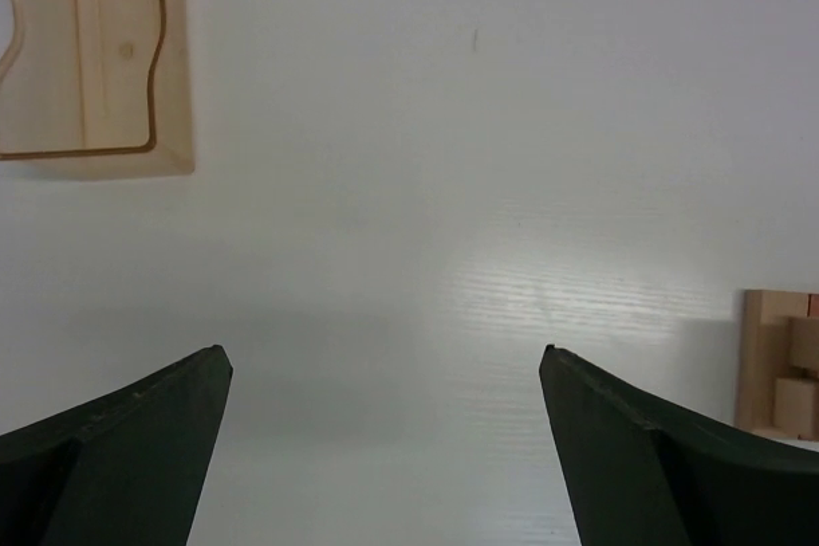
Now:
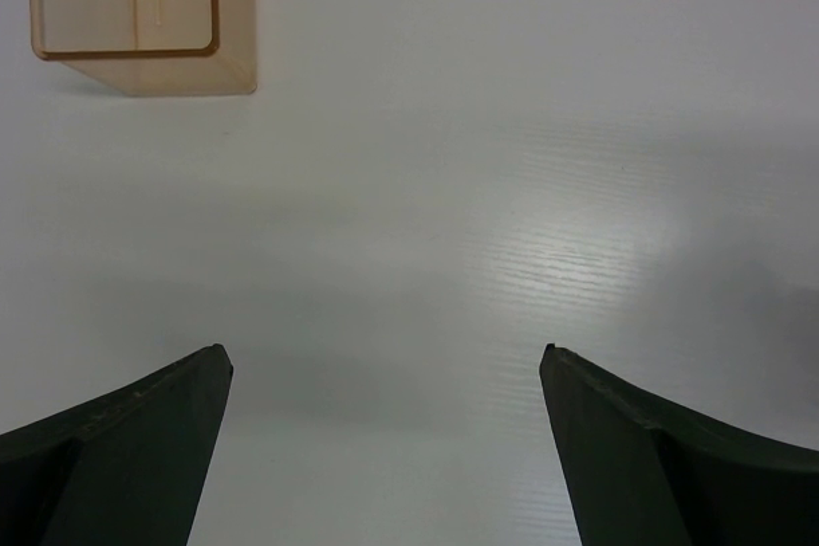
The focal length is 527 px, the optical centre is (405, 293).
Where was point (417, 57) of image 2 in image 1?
[337, 135]
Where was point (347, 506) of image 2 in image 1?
[298, 541]
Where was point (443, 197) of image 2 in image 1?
[367, 255]
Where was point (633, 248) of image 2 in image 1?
[536, 290]
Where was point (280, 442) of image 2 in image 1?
[233, 486]
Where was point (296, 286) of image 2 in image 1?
[241, 342]
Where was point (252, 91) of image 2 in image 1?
[192, 171]
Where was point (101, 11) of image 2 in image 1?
[51, 110]
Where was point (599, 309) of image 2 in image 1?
[511, 344]
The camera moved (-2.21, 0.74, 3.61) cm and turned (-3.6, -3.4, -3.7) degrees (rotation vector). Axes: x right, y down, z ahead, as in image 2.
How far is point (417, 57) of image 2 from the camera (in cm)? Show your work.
In image 1: (337, 135)
Lens distortion: small
Corrected for the turn = (337, 135) rotated by (3.6, 3.4, 3.7) degrees = (379, 96)
Shift in y = 96 - 57 = 39 px
Pixels from centre = 96 - 293 = -197 px
Depth = (focal length * move down - pixels from centre * move ahead) / shift = (527 * 0.74 - (-197) * 3.61) / 39 = (389.98 - (-711.17)) / 39 = 1101.15 / 39 = 28.2 cm
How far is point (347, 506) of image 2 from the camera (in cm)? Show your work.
In image 1: (298, 541)
Lens distortion: small
Corrected for the turn = (298, 541) rotated by (3.6, 3.4, 3.7) degrees = (318, 493)
Shift in x = 318 - 347 = -29 px
Pixels from centre = 318 - 405 = -87 px
Depth = (focal length * move right - pixels from centre * move ahead) / shift = (527 * (-2.21) - (-87) * 3.61) / (-29) = (-1164.67 - (-314.07)) / (-29) = -850.6 / (-29) = 29.3 cm
